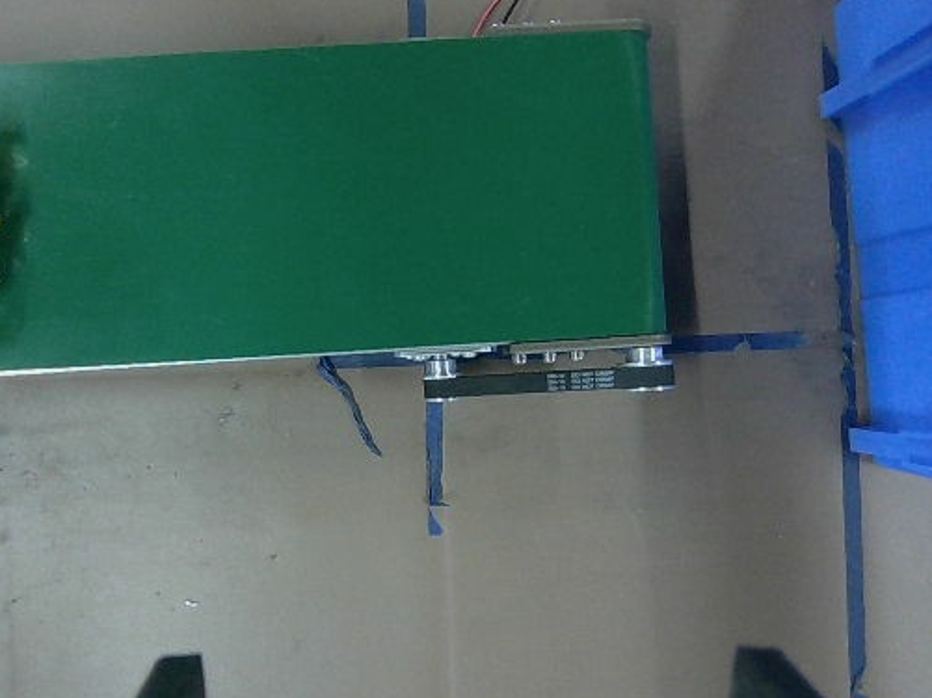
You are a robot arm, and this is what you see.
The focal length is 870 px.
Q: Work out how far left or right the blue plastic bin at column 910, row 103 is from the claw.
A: Right: 0.238 m.
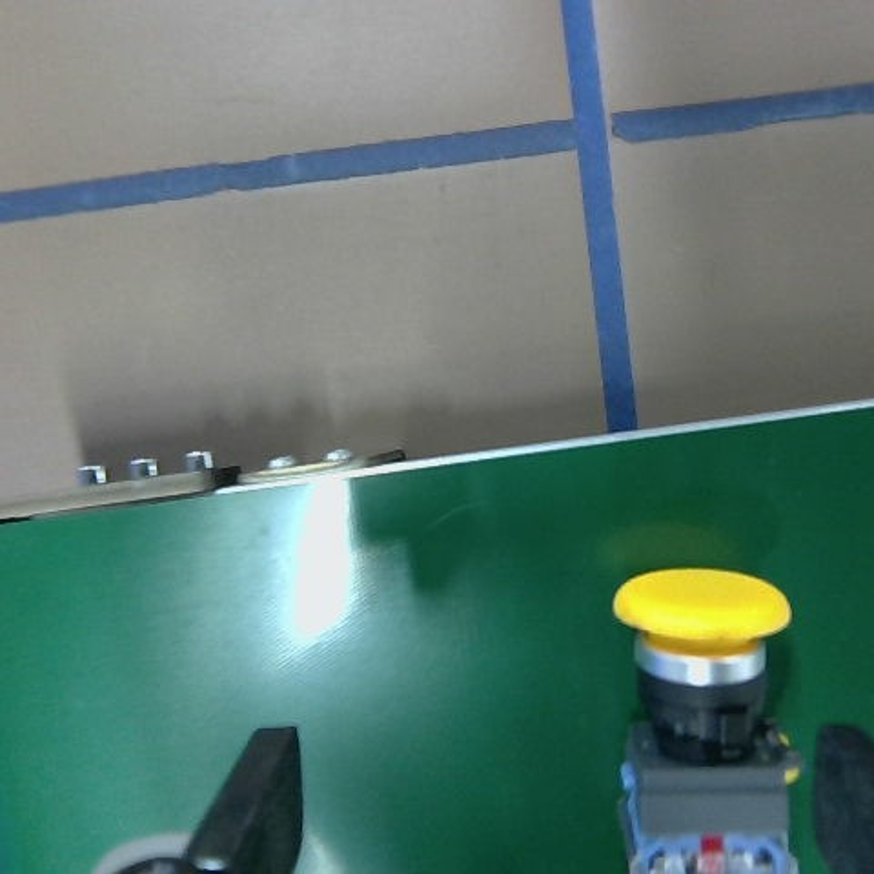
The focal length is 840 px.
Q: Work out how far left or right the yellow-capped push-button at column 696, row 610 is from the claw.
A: Right: 0.033 m.
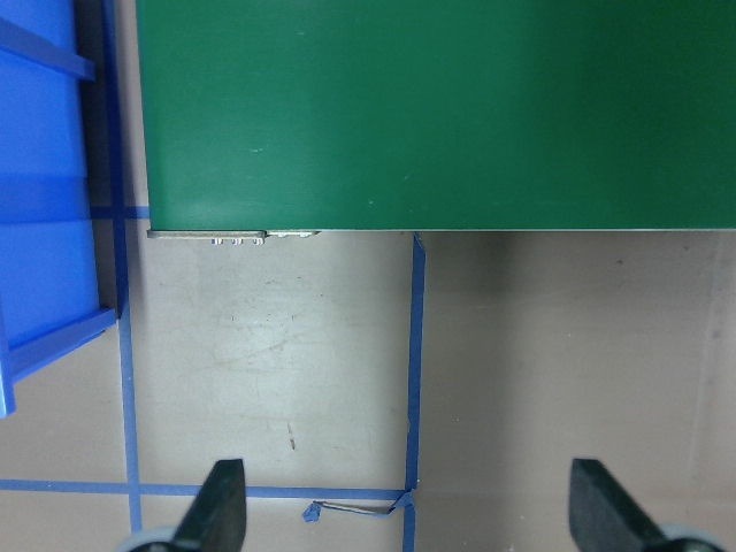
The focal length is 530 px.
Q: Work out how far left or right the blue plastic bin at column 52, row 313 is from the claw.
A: Left: 0.233 m.
